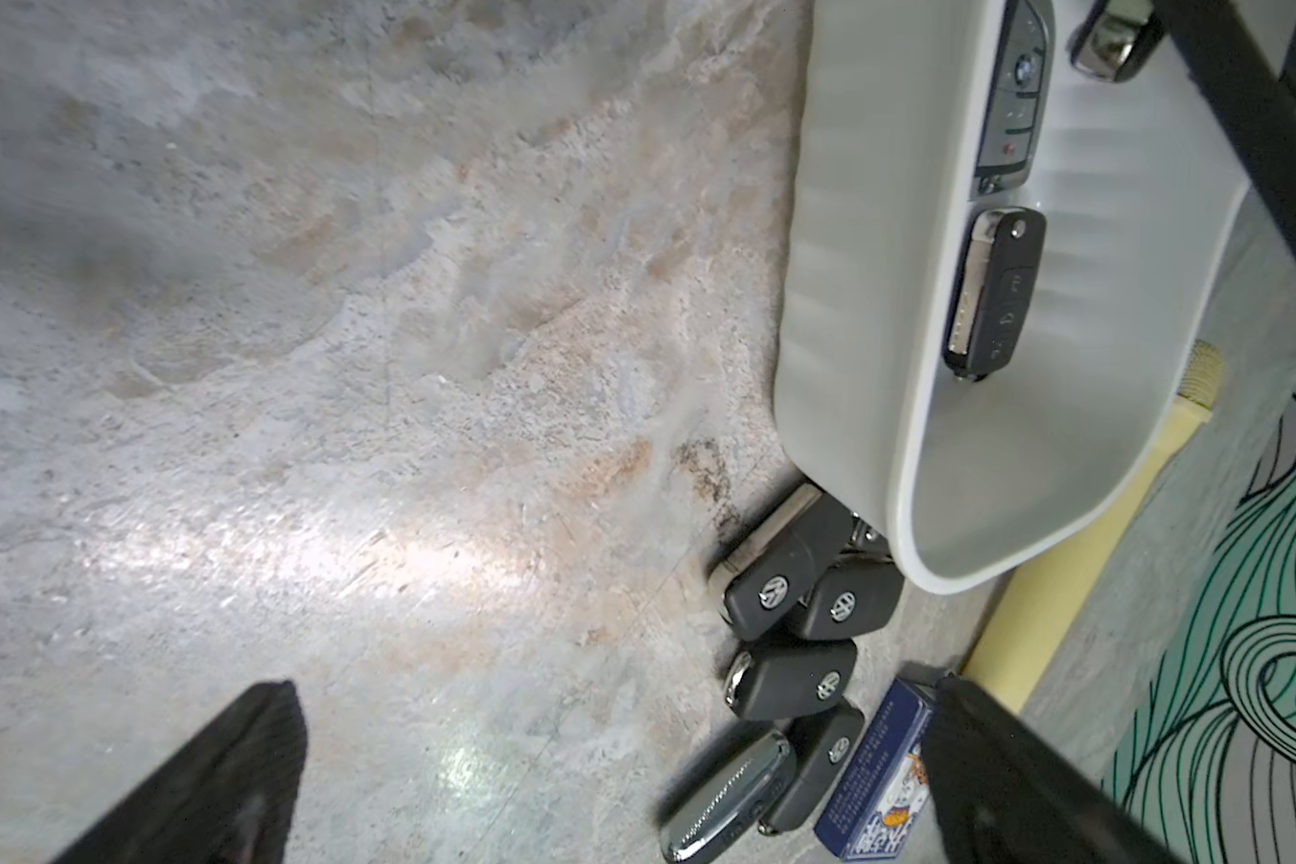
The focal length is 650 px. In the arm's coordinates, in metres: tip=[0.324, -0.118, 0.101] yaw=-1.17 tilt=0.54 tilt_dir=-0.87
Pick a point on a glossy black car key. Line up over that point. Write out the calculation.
Glossy black car key: pixel (852, 600)
Going straight down, the gripper lands at: (435, 447)
Gap right in the picture ≈ 0.160 m
Gap up in the picture ≈ -0.099 m
Picture right, in the arm's axes = (cos(yaw), sin(yaw)) = (cos(-1.17), sin(-1.17)) = (0.390, -0.921)
Picture up, in the arm's axes = (-sin(yaw), cos(yaw)) = (0.921, 0.390)
Move = gap right * picture right + gap up * picture up = 0.160 * (0.390, -0.921) + (-0.099) * (0.921, 0.390) = (-0.029, -0.186) m
Target = tip + move = (0.324, -0.118) + (-0.029, -0.186) = (0.295, -0.304) m
Length of the move = sqrt((-0.029)^2 + (-0.186)^2) = 0.188 m
Lined up to begin with (within 0.02 m)? 0.188 >= 0.02, so no
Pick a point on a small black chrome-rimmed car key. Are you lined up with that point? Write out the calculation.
Small black chrome-rimmed car key: pixel (788, 680)
Going straight down, the gripper lands at: (435, 447)
Gap right in the picture ≈ 0.130 m
Gap up in the picture ≈ -0.126 m
Picture right, in the arm's axes = (cos(yaw), sin(yaw)) = (cos(-1.17), sin(-1.17)) = (0.390, -0.921)
Picture up, in the arm's axes = (-sin(yaw), cos(yaw)) = (0.921, 0.390)
Move = gap right * picture right + gap up * picture up = 0.130 * (0.390, -0.921) + (-0.126) * (0.921, 0.390) = (-0.065, -0.169) m
Target = tip + move = (0.324, -0.118) + (-0.065, -0.169) = (0.259, -0.287) m
Length of the move = sqrt((-0.065)^2 + (-0.169)^2) = 0.181 m
Lined up (within 0.02 m)? 0.181 >= 0.02, so no
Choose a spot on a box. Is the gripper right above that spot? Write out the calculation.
Box: pixel (878, 800)
Going straight down, the gripper lands at: (435, 447)
Gap right in the picture ≈ 0.205 m
Gap up in the picture ≈ -0.234 m
Picture right, in the arm's axes = (cos(yaw), sin(yaw)) = (cos(-1.17), sin(-1.17)) = (0.390, -0.921)
Picture up, in the arm's axes = (-sin(yaw), cos(yaw)) = (0.921, 0.390)
Move = gap right * picture right + gap up * picture up = 0.205 * (0.390, -0.921) + (-0.234) * (0.921, 0.390) = (-0.136, -0.280) m
Target = tip + move = (0.324, -0.118) + (-0.136, -0.280) = (0.188, -0.398) m
Length of the move = sqrt((-0.136)^2 + (-0.280)^2) = 0.311 m
Lined up (within 0.02 m)? 0.311 >= 0.02, so no
